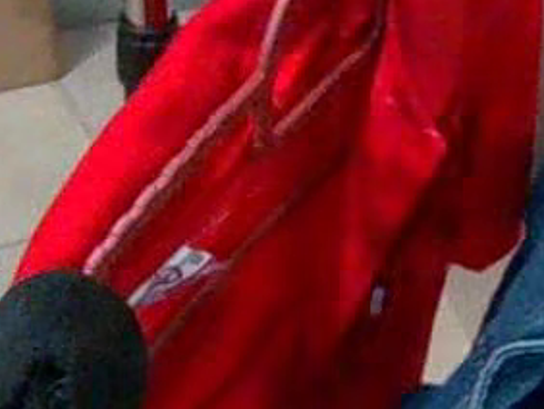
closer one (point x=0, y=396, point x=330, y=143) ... point x=0, y=396
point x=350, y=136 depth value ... 280 mm
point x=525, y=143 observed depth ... 314 mm
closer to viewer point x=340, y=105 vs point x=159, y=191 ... point x=159, y=191
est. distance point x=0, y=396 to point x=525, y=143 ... 277 mm
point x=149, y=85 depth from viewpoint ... 234 mm
